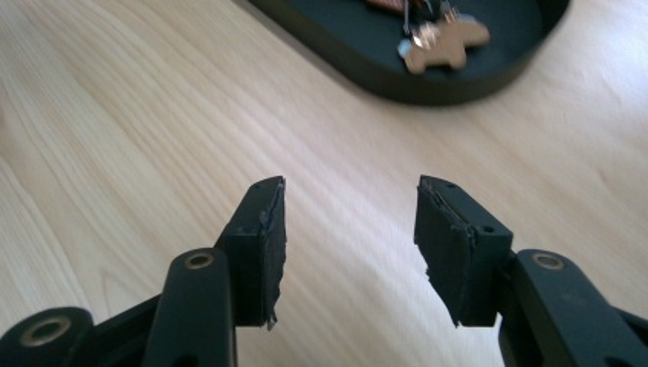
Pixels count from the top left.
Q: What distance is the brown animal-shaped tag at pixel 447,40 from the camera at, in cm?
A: 21.7 centimetres.
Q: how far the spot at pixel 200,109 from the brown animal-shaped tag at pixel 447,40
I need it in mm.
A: Somewhere around 167 millimetres.
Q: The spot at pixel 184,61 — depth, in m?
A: About 0.232 metres.
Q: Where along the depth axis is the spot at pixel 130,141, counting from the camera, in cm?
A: Its depth is about 21.1 centimetres.
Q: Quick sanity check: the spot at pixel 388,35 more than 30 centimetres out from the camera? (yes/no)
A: No
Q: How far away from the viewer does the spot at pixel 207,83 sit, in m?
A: That's 0.224 metres.
